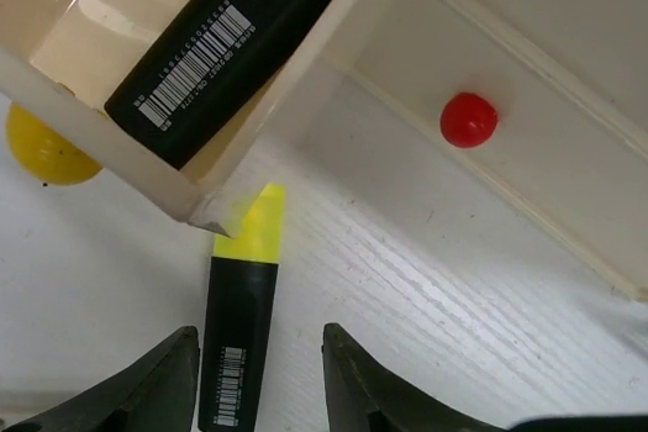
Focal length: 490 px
Seen from the camera, does reaching the yellow cap located at (x=257, y=243) from its left put the hand between the yellow knob and the yellow cap located at (x=257, y=243)?
Options: yes | no
yes

If the yellow cap located at (x=257, y=243) tows the yellow knob behind it, which way is the pair heading in the image, left or right?
Options: right | left
right

Suppose a depth-based mist overlay is applied to the picture. Which of the yellow cap located at (x=257, y=243) or the yellow knob would be hidden less by the mist?
Options: the yellow cap | the yellow knob
the yellow knob

Pulling a blind down over this picture from the top, which disappears first: the yellow cap located at (x=257, y=243) or the yellow knob?
Options: the yellow cap | the yellow knob
the yellow knob

Say someone nudges the drawer located at (x=553, y=159) straight toward the middle of the picture. Would it slide left or right?
Options: right | left
left

If the yellow knob were put where the yellow cap located at (x=257, y=243) is and the yellow cap located at (x=257, y=243) where the yellow knob is, would the yellow cap located at (x=257, y=243) be moving away from the camera?
Options: no | yes
no

